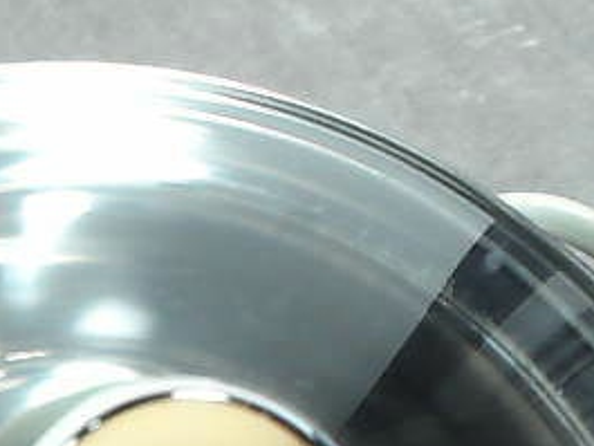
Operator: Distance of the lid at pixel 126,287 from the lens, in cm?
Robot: 21.0 centimeters
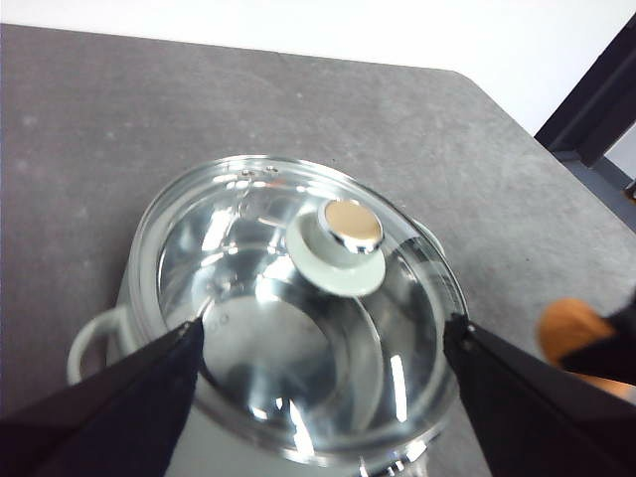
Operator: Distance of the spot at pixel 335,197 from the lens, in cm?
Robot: 38.5 centimeters
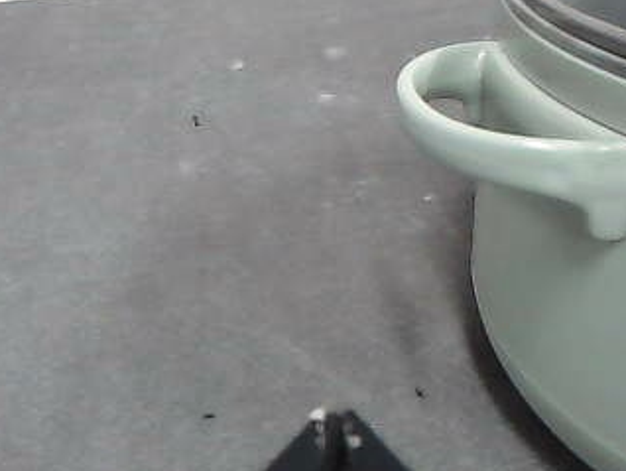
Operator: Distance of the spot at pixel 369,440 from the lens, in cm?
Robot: 11.7 centimeters
